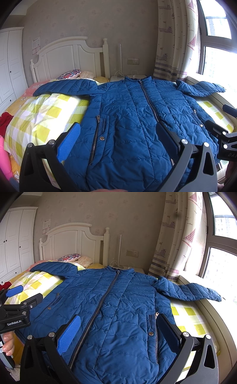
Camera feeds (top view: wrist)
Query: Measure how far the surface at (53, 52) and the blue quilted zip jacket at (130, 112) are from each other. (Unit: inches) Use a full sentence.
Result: The distance from the surface at (53, 52) to the blue quilted zip jacket at (130, 112) is 59 in.
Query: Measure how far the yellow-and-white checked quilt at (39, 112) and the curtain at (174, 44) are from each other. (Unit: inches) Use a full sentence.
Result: The distance from the yellow-and-white checked quilt at (39, 112) to the curtain at (174, 44) is 47 in.
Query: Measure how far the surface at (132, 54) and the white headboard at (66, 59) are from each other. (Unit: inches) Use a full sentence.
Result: The distance from the surface at (132, 54) to the white headboard at (66, 59) is 39 in.
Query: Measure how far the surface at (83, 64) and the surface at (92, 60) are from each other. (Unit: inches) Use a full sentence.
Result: The distance from the surface at (83, 64) to the surface at (92, 60) is 6 in.
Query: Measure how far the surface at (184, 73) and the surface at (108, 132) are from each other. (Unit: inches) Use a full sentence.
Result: The distance from the surface at (184, 73) to the surface at (108, 132) is 30 in.
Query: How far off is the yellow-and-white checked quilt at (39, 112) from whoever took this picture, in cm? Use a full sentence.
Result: Measured from the camera, the yellow-and-white checked quilt at (39, 112) is 29 cm away.
